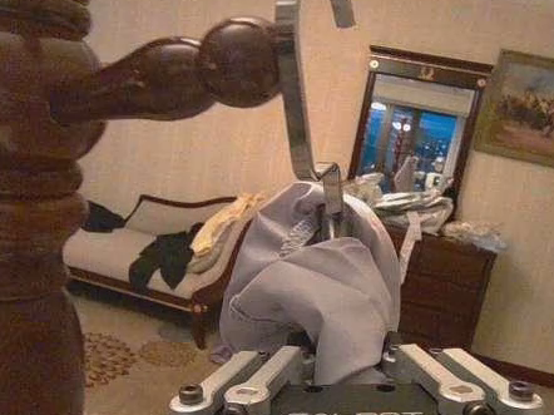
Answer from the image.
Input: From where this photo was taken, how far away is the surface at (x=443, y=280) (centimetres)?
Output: 271.0
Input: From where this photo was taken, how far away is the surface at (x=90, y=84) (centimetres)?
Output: 20.5
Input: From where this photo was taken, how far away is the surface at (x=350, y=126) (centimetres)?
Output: 325.6
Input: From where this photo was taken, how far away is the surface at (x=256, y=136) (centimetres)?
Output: 344.3
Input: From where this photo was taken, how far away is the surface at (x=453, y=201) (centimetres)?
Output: 307.8
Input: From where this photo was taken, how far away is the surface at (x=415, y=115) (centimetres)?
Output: 308.2
